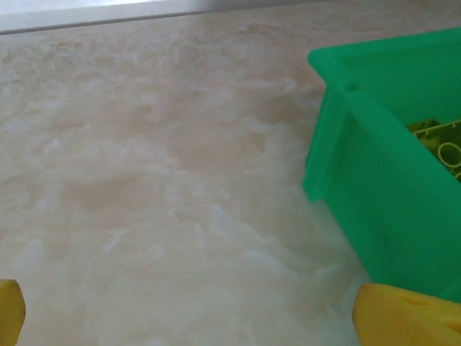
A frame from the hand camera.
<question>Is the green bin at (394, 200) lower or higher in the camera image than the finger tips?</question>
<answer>higher</answer>
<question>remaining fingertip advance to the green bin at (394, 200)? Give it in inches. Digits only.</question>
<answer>1.9</answer>
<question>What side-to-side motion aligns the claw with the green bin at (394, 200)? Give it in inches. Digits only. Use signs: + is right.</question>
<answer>+3.3</answer>
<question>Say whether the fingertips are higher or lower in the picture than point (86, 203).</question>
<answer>lower</answer>
